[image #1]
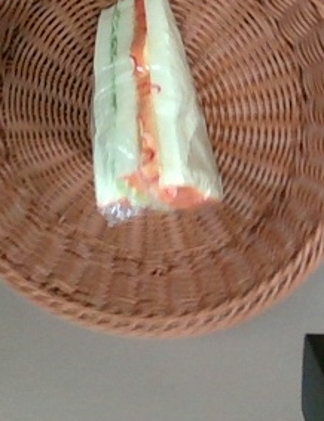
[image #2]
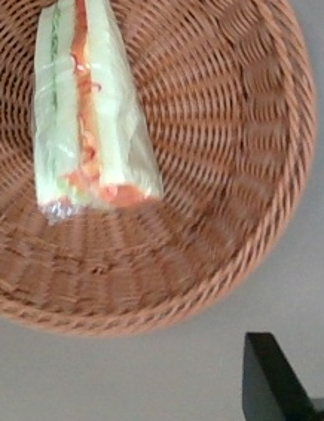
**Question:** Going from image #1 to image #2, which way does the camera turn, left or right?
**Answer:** right

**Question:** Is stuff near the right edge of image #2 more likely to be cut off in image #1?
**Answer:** yes

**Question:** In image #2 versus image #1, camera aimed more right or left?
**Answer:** right

